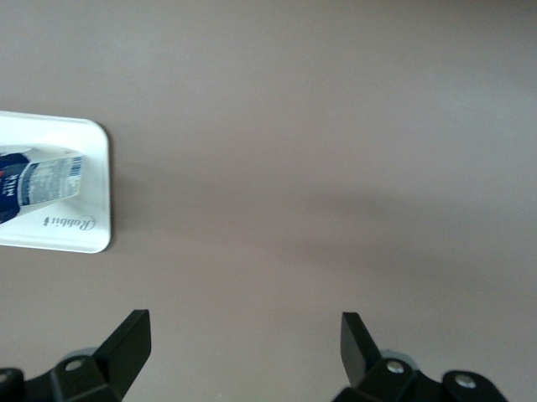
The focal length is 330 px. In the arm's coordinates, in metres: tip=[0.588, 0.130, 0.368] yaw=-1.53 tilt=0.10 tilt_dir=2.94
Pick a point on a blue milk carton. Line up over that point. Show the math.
Blue milk carton: at (39, 175)
Spot straight below the gripper: (267, 190)
Gap right in the picture ~ -0.302 m
Gap up in the picture ~ 0.039 m
Picture right, in the arm's axes = (cos(yaw), sin(yaw)) = (cos(-1.53), sin(-1.53)) = (0.041, -0.999)
Picture up, in the arm's axes = (-sin(yaw), cos(yaw)) = (0.999, 0.041)
Move = gap right * picture right + gap up * picture up = -0.302 * (0.041, -0.999) + 0.039 * (0.999, 0.041) = (0.027, 0.303) m
New position = tip + move = (0.588, 0.130) + (0.027, 0.303) = (0.615, 0.433) m
Length of the move = sqrt(0.027**2 + 0.303**2) = 0.304 m
Lined up before moving (within 0.02 m)? 0.304 >= 0.02, so no
